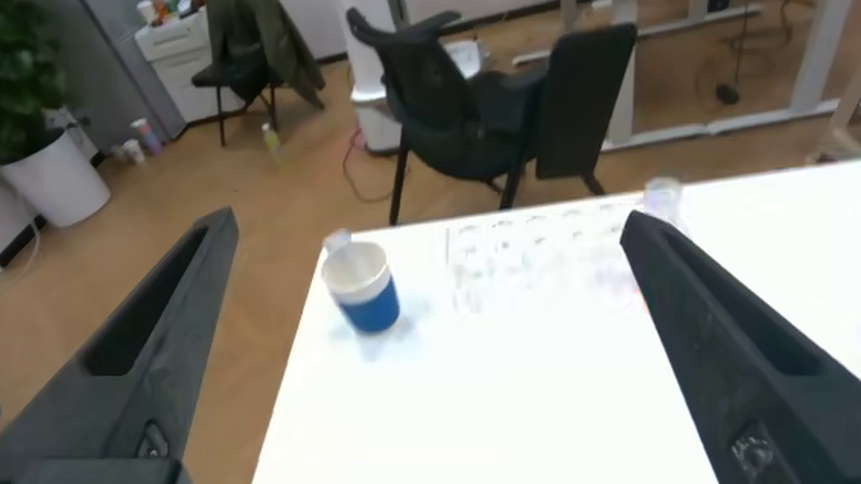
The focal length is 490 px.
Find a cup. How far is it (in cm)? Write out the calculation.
Location: (358, 277)
Edges: (345, 240), (374, 331)
Size in the image = √((374 − 345)² + (331 − 240)²) = 96 px
True size ≈ 10.7 cm
Distance from the camera = focal length × true size ÷ size in the image = 490 × 10.7 ÷ 96 = 54.6 cm
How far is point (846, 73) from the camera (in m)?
1.806
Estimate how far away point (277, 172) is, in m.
2.401
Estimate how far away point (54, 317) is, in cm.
202.2
